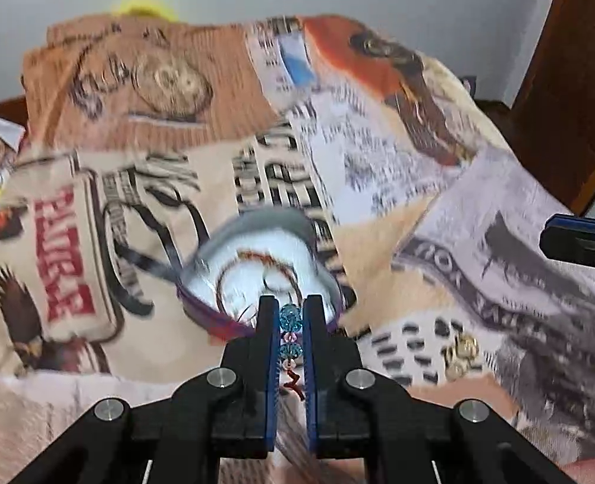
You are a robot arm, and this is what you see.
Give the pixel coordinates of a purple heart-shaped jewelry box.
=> (258, 269)
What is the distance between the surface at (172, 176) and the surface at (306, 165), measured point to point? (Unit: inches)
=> 5.1 inches.
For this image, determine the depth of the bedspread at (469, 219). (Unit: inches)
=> 11.3 inches.
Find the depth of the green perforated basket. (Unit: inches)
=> Not in view.
